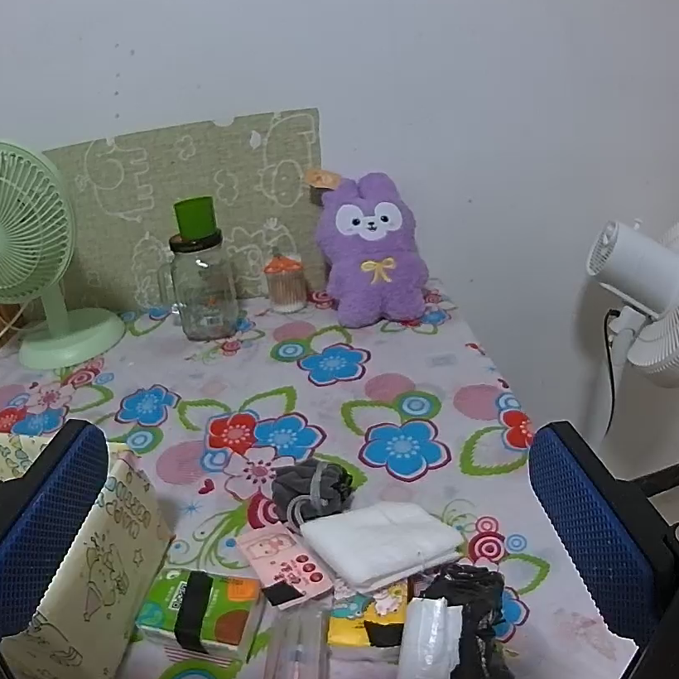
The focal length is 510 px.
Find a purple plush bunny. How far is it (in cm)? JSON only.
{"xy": [364, 230], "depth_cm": 68.2}
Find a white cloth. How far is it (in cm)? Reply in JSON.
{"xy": [378, 544], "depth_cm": 28.7}
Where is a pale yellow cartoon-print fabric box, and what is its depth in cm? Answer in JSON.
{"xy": [74, 645], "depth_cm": 20.1}
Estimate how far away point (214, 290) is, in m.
0.67
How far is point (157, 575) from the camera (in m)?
0.31
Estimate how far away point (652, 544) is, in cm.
6.4
